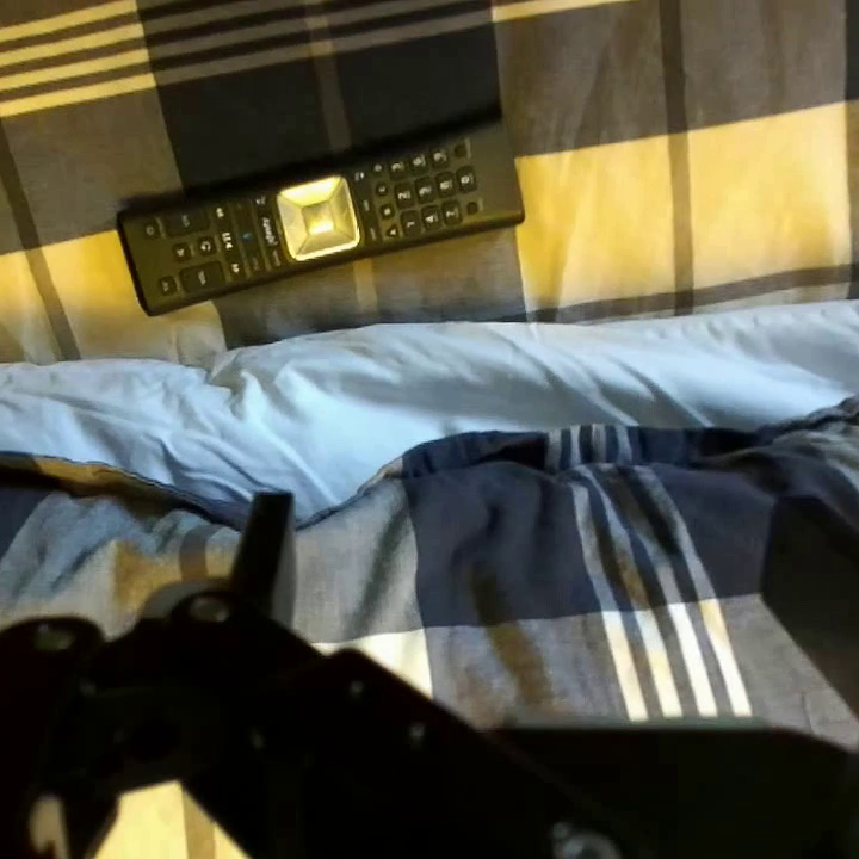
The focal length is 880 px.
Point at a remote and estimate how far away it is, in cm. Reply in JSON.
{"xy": [233, 243], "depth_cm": 41.0}
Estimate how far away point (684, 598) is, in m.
0.273
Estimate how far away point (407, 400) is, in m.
0.410
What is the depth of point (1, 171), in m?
0.413
